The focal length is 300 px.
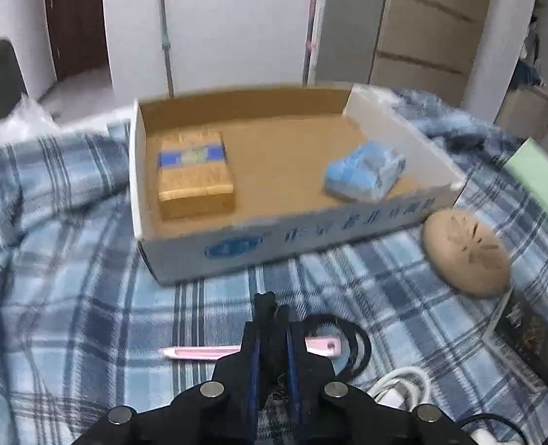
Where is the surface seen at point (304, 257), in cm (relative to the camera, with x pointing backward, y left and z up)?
(-18.8, -1.9, -2.2)

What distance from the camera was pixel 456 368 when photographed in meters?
0.14

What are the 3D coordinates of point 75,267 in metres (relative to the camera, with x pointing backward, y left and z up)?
(-0.157, 0.123, -0.025)

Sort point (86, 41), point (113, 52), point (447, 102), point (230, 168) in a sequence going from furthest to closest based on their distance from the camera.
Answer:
point (86, 41) → point (447, 102) → point (113, 52) → point (230, 168)

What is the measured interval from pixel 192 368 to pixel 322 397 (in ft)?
0.28

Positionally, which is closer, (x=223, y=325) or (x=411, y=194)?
(x=223, y=325)

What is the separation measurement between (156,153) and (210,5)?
1.14 meters

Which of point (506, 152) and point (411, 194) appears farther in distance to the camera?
point (506, 152)

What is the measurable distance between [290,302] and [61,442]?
14.2 cm

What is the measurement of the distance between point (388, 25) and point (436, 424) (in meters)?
1.09

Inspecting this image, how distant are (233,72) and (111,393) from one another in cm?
137.5

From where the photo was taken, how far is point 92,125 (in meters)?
0.32

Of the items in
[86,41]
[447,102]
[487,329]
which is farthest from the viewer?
[86,41]

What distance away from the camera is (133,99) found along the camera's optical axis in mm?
1174

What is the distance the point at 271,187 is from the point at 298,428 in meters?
0.19

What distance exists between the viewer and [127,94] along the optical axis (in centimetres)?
114.8

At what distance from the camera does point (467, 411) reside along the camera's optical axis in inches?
4.57

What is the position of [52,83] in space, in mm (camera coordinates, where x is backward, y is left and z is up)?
(-2641, 2654, 1776)

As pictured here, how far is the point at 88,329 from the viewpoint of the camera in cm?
12.8

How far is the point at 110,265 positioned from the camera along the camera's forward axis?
6.66 inches

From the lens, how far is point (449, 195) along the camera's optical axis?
0.687 feet

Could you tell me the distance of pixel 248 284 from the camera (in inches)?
6.77
